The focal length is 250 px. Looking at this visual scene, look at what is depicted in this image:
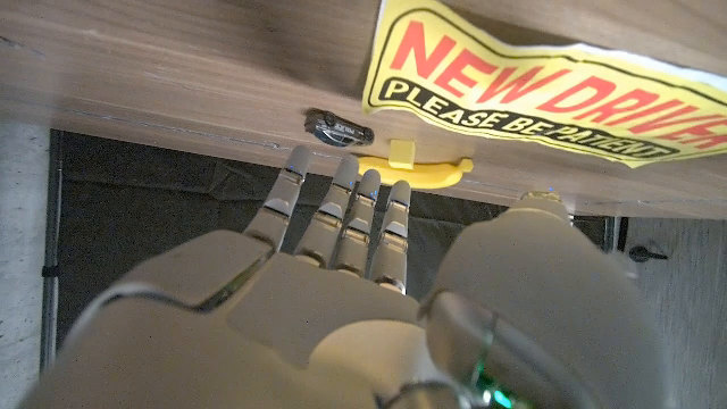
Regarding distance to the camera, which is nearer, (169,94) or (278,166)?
(169,94)

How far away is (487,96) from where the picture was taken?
17.0cm

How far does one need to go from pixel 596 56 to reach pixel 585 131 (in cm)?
10.0

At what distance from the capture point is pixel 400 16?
0.377ft

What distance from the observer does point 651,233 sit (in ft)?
3.898

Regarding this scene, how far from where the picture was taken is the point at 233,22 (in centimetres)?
13.6

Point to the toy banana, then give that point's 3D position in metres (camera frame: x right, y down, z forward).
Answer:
(441,172), at (0.104, -0.054, 0.358)

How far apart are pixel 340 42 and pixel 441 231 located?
648 mm

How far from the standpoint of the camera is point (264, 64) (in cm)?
17.3

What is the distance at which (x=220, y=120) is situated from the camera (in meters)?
0.322

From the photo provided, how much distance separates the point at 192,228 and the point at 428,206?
2.101ft

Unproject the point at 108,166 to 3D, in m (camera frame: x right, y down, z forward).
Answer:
(-0.654, -0.109, 0.637)

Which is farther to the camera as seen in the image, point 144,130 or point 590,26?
point 144,130

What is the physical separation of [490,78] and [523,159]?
187mm

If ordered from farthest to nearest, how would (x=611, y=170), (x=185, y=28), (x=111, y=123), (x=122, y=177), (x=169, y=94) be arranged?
(x=122, y=177), (x=111, y=123), (x=611, y=170), (x=169, y=94), (x=185, y=28)

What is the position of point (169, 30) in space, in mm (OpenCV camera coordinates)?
(-119, -102, 151)

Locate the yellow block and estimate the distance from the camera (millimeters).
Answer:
[400,153], 291 millimeters

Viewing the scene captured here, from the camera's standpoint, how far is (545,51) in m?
0.122

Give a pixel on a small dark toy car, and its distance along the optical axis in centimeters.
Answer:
(339, 125), 24.3 centimeters

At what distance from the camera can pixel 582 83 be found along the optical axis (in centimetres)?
14.2
